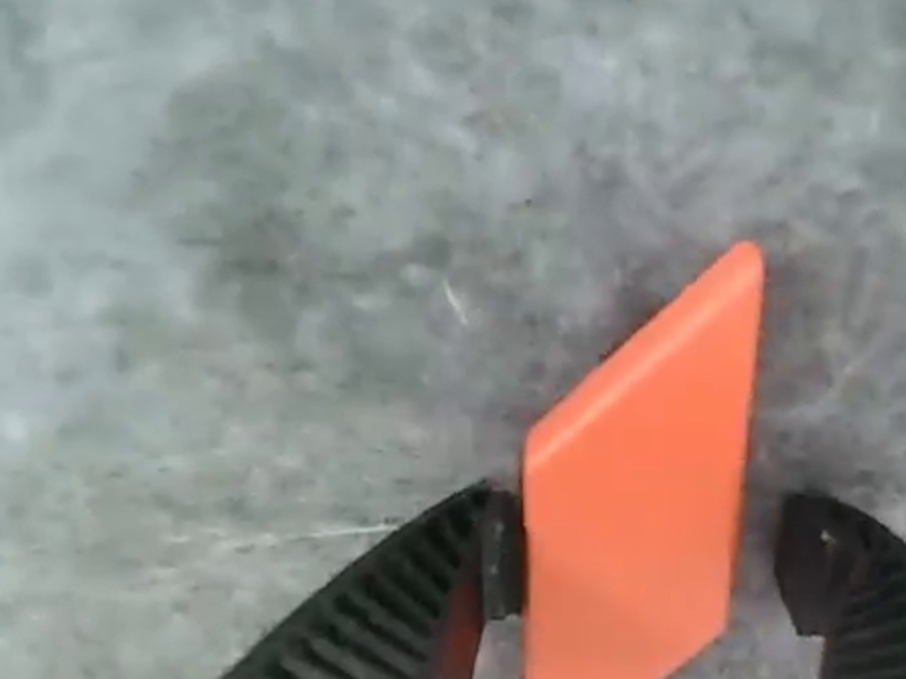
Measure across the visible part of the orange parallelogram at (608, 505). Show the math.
Real size ≈ 2.5 cm
Edge pixels: (524, 496), (739, 519)
Apparent size = √((739 - 524)² + (519 - 496)²) = 216 px
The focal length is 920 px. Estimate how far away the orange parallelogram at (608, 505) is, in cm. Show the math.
Distance = focal length · real size / apparent size = 920 · 2.5 / 216 = 10.6 cm
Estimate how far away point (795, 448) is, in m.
0.11
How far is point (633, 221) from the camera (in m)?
0.10
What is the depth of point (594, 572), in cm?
10.8
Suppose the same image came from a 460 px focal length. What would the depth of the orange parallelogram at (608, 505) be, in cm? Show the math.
Distance = focal length · real size / apparent size = 460 · 2.5 / 216 = 5.3 cm
